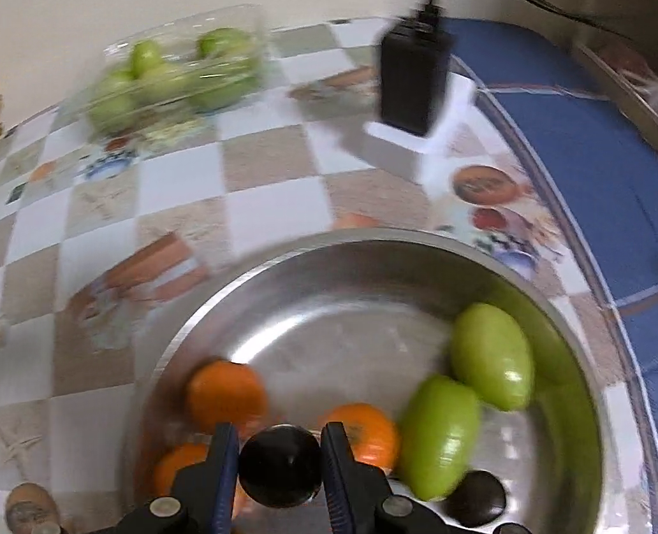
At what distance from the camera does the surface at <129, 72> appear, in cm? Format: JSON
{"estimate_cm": 32.8}

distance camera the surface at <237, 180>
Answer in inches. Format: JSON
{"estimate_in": 10.7}

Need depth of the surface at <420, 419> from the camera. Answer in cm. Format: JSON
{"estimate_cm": 15.4}

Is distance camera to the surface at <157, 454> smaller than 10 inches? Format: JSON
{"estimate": true}

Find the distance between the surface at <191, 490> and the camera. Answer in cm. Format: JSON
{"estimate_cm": 7.6}

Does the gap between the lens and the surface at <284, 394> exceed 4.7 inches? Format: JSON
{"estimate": true}

